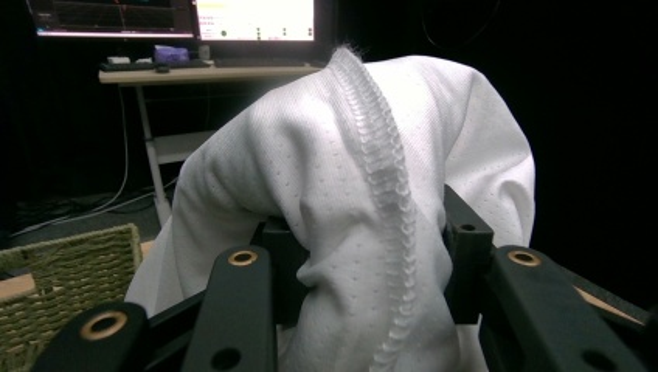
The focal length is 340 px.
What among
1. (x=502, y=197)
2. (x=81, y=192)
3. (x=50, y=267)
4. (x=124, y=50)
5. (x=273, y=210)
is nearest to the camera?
(x=273, y=210)

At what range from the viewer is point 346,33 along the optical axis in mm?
1758

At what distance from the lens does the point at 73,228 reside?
61.72 inches

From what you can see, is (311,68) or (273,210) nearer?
(273,210)

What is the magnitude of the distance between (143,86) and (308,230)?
177.2 cm

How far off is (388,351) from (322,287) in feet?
0.059

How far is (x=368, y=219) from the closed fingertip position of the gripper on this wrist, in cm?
4.4

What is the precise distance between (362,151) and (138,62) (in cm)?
162.1

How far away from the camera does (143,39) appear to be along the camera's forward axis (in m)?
1.500

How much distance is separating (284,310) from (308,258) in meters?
0.015

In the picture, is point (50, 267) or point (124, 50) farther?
point (124, 50)

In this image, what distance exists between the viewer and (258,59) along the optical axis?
5.588 ft

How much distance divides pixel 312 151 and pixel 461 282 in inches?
1.80

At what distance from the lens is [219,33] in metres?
1.614

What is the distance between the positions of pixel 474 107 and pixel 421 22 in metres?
1.416

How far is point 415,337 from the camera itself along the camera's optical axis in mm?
67

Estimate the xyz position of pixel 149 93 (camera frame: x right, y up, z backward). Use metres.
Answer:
(-0.853, 0.441, -1.591)

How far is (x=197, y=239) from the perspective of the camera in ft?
0.353

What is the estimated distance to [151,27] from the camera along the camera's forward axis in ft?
4.900

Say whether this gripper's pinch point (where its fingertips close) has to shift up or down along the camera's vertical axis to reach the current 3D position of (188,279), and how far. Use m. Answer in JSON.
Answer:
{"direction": "down", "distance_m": 0.024}

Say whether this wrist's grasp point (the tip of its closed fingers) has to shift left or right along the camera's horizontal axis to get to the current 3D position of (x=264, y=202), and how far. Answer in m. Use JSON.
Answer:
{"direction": "left", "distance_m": 0.026}

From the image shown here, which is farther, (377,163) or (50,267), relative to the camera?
(50,267)

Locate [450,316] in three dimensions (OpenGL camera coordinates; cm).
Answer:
(2.6, -2.8, -7.2)

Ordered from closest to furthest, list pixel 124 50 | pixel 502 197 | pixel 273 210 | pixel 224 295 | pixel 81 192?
pixel 224 295
pixel 273 210
pixel 502 197
pixel 124 50
pixel 81 192

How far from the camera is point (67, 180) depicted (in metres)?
1.702

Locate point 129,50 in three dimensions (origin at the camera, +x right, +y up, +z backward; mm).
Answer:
(-898, 613, -1503)

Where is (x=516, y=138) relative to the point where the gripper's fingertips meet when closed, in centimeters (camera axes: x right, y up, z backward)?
(5.7, 2.5, -0.6)
